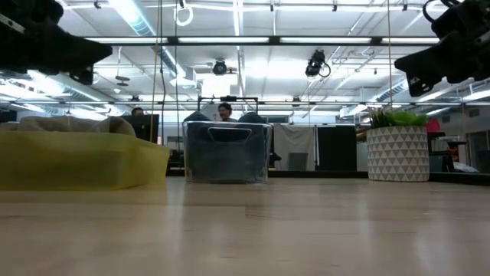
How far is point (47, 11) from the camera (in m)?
0.365
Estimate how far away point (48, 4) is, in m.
0.364
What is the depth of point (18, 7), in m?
0.299
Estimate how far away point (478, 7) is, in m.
0.346
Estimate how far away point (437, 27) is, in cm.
40.5
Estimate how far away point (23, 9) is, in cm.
33.7
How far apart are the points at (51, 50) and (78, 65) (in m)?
0.037
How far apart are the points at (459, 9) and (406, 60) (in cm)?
10.5
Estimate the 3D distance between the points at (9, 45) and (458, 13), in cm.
59.0
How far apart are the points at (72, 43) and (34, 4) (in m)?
0.071
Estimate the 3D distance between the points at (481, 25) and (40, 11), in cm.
63.0
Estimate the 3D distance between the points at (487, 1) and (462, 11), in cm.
2.7
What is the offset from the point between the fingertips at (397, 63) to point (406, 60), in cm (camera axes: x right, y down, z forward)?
0.9, -0.2, -0.7
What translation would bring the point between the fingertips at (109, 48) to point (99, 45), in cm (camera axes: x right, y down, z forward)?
-1.0, -0.2, -0.8
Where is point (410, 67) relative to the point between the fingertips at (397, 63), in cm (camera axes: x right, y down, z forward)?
1.6, 0.8, -0.6
